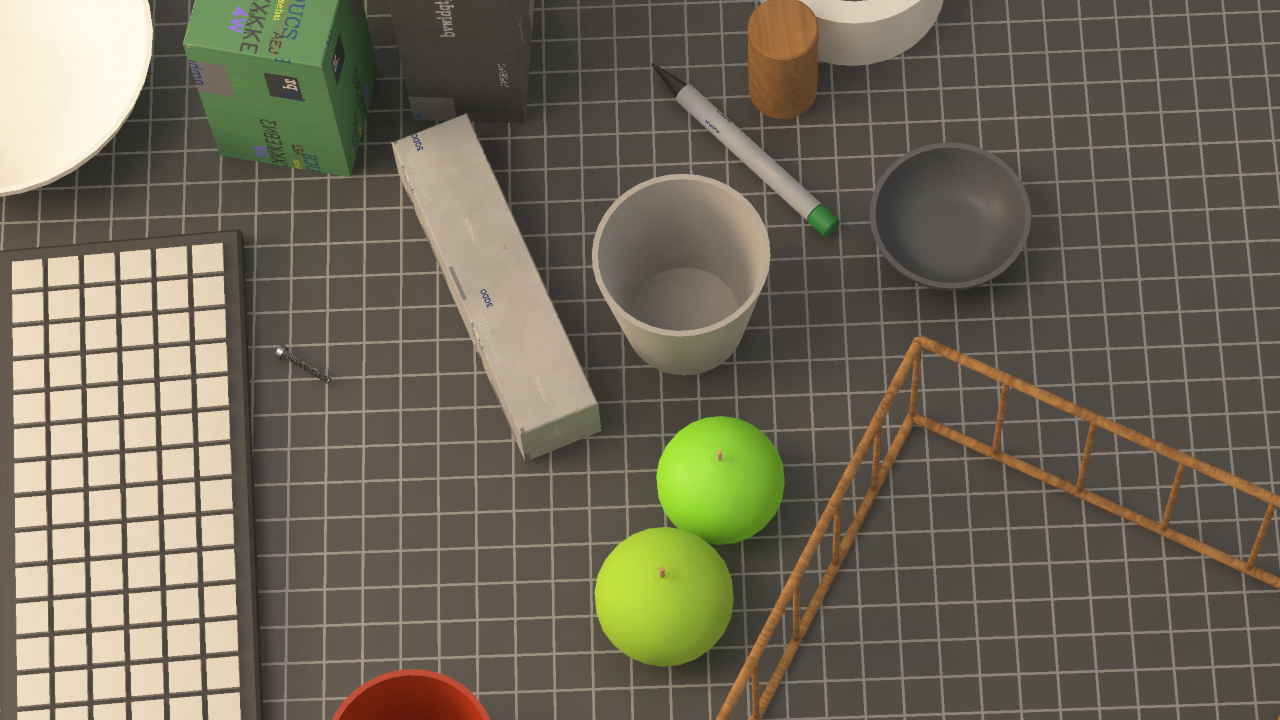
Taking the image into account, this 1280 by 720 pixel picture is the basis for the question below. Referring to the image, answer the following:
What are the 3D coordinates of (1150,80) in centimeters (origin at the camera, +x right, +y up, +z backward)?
(27.3, 15.0, -186.5)

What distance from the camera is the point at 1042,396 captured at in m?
1.683

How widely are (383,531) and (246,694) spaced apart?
4.41 inches

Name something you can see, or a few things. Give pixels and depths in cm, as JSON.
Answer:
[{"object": "cylinder", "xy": [782, 58], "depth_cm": 180.0}, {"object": "cup", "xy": [682, 269], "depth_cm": 182.7}]

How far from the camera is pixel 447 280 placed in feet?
5.975

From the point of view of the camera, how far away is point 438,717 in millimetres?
1703

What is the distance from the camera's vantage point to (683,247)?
181.2cm

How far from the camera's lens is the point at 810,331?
181.5 cm

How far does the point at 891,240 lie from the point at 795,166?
70 mm

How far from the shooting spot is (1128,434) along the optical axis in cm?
167.3

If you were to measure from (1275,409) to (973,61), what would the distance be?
251 mm

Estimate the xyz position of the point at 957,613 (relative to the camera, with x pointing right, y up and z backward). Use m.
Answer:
(0.160, -0.128, -1.753)

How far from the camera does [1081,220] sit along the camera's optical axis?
6.018 ft

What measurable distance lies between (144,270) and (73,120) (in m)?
0.106

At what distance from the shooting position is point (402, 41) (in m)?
1.788
